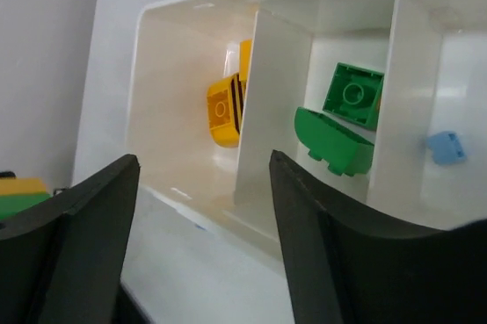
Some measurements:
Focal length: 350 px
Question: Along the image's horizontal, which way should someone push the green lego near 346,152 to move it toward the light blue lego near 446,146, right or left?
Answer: Right

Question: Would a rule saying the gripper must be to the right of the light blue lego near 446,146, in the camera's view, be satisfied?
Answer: No

